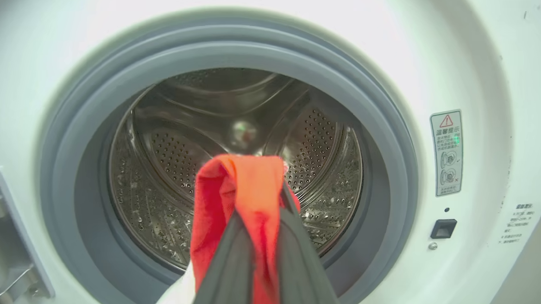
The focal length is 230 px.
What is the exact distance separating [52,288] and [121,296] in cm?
6.1

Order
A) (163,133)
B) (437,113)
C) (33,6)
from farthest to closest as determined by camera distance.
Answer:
(163,133) → (437,113) → (33,6)

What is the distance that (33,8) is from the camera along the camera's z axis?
111mm

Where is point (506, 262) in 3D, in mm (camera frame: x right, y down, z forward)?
(224, 105, 210)

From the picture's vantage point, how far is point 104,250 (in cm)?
22.5

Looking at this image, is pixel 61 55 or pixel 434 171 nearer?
pixel 61 55

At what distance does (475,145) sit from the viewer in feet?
0.572

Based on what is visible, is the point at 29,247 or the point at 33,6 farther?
the point at 29,247

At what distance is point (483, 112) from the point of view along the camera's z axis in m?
0.161

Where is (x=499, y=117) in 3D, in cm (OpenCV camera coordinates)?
(16.5, -2.5, 15.9)

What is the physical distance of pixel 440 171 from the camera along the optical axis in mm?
184

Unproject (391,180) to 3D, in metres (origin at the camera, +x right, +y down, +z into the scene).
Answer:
(0.096, 0.022, 0.182)

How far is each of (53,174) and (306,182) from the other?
1.466 ft

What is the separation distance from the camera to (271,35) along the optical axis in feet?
0.422

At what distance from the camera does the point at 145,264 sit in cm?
27.1

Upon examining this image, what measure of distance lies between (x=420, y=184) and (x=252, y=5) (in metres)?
0.186

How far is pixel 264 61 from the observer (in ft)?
0.443

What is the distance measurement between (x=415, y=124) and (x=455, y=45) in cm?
5.6

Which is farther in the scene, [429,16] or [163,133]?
[163,133]

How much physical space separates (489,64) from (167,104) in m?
0.432

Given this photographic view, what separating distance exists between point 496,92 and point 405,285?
0.653 ft

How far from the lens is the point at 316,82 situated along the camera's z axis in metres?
0.144

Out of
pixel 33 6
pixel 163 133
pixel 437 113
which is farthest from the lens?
pixel 163 133
